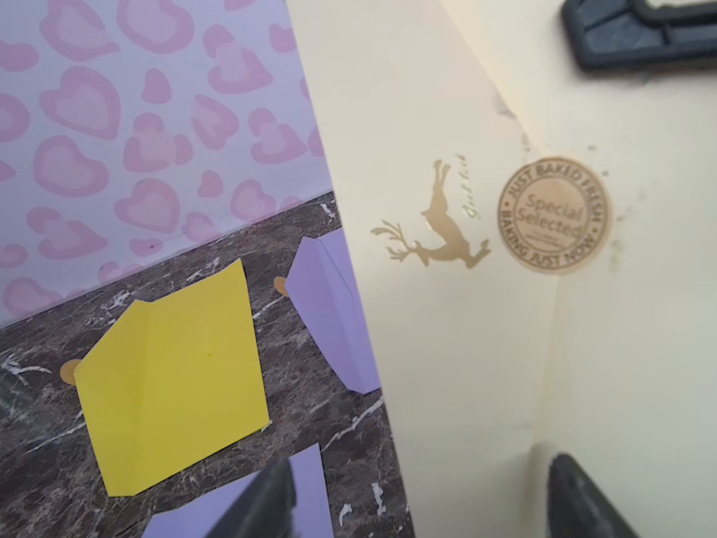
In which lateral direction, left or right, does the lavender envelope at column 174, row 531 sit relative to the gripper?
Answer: left
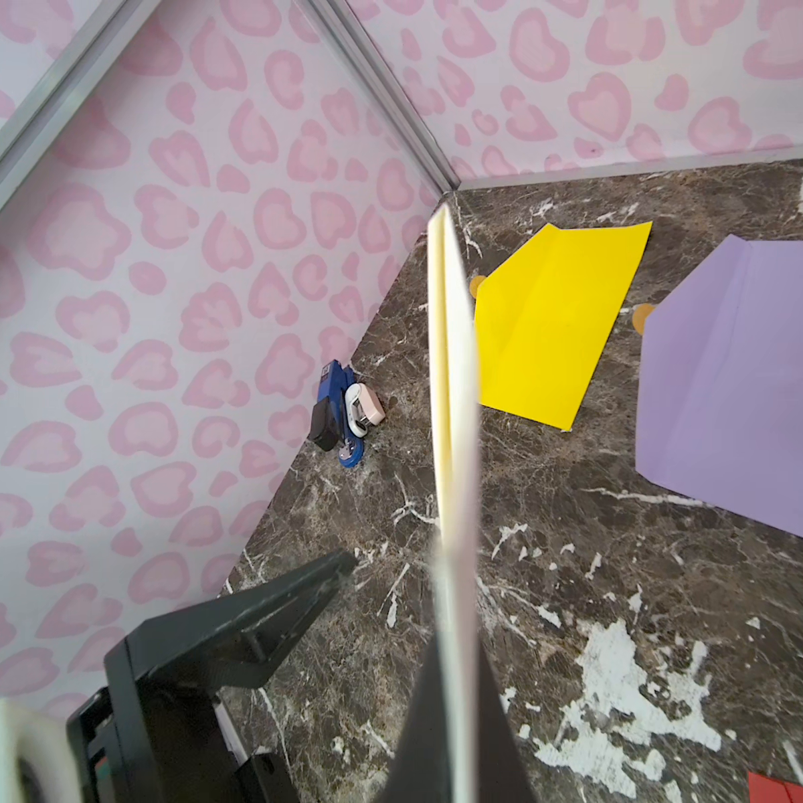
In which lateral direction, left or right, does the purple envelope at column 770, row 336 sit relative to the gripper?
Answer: right
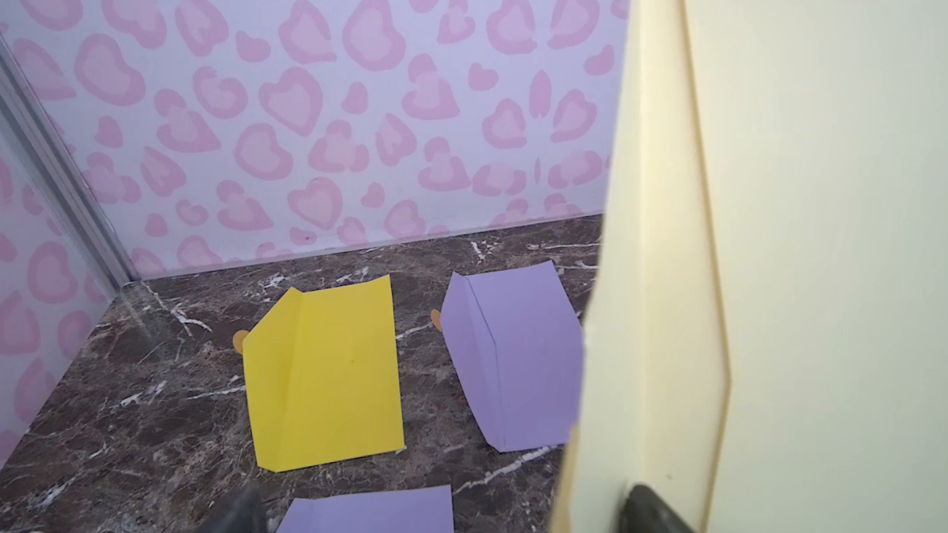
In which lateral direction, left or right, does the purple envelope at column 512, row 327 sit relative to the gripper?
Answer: right
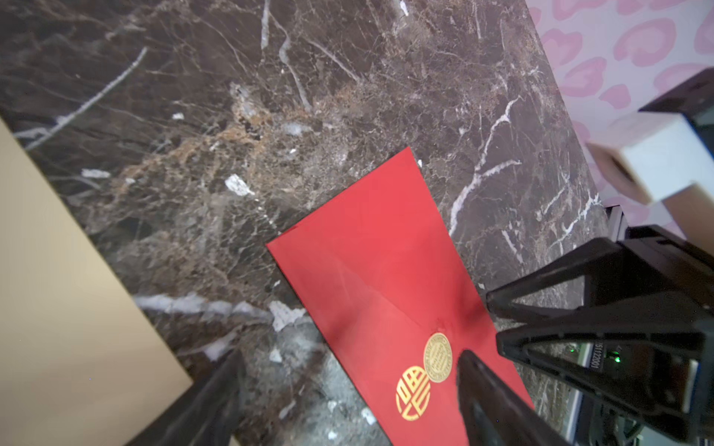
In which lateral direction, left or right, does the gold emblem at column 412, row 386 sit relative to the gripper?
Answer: right
